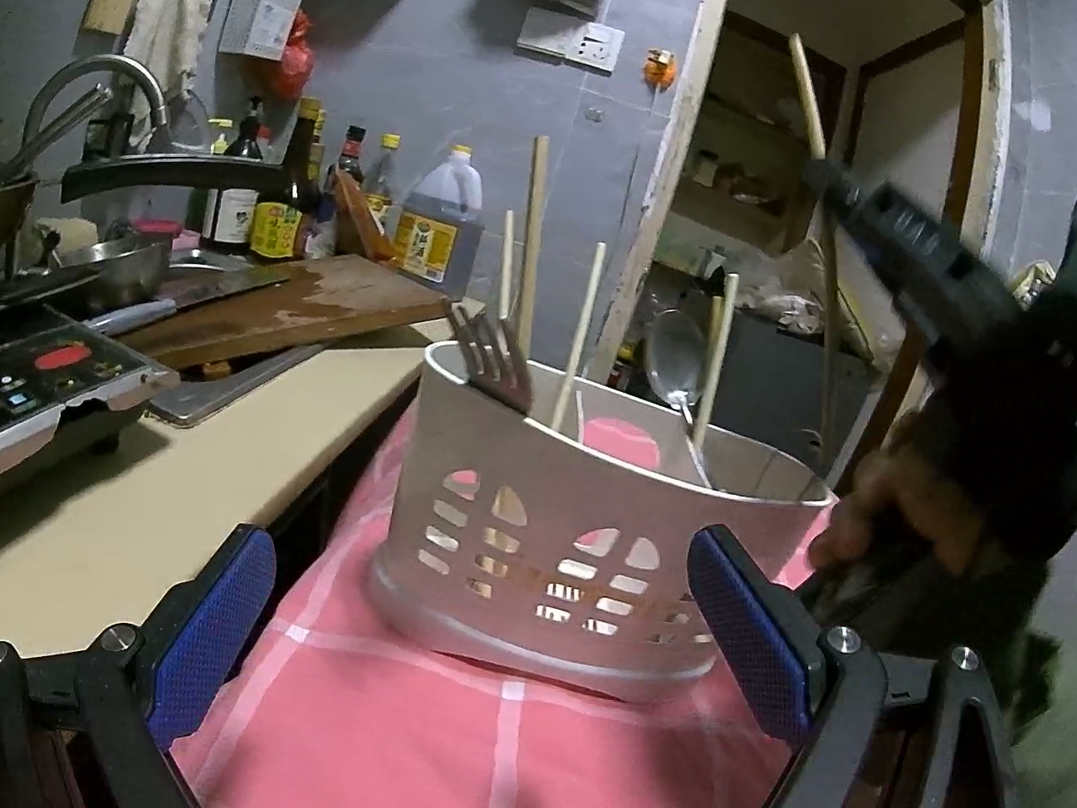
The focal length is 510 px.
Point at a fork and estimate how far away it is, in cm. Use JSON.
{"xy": [494, 360], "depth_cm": 17.2}
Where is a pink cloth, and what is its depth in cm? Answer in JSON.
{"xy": [364, 769], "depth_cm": 14.6}
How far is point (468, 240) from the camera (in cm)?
79.8
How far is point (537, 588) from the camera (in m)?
0.191
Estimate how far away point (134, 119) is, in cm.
51.1
